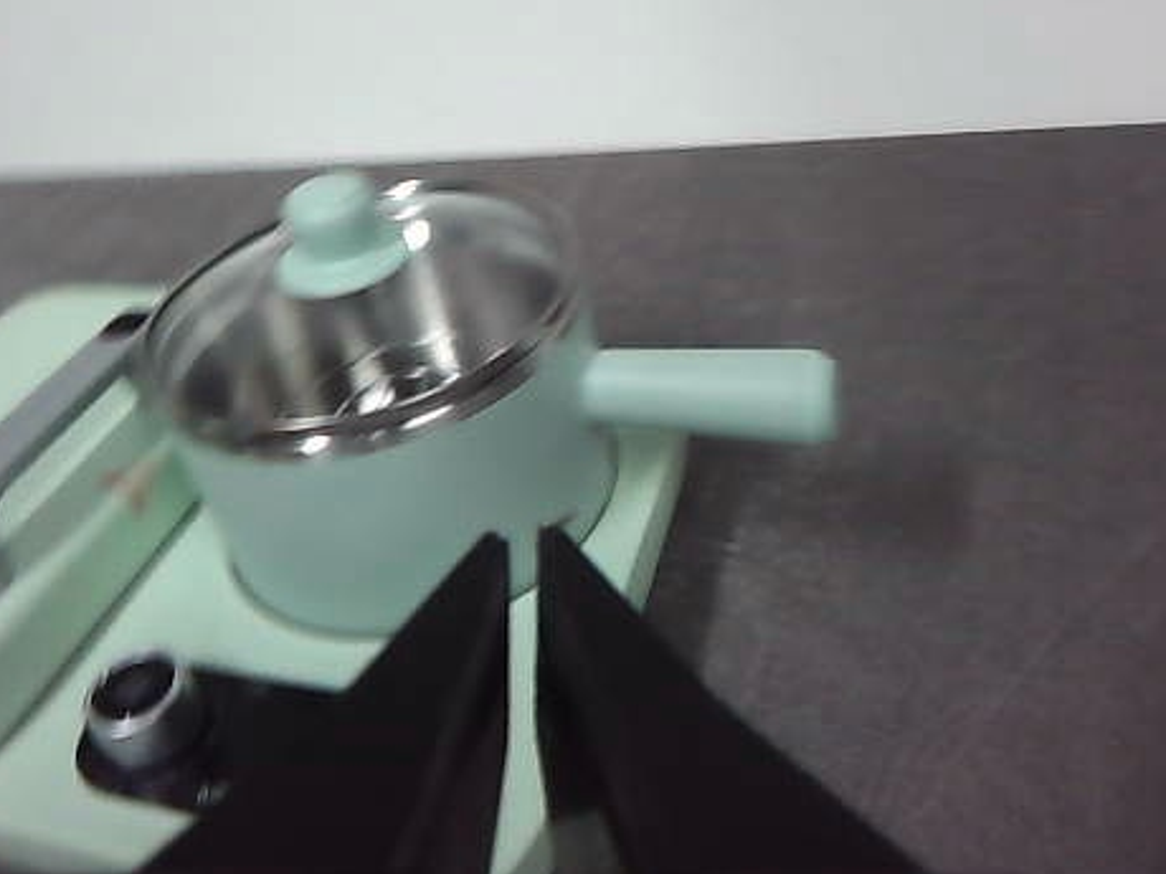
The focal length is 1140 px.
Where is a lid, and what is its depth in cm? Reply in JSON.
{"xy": [449, 317], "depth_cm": 44.0}
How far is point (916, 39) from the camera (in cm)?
72.3
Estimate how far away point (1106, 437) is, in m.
0.480
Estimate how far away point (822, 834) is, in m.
0.069
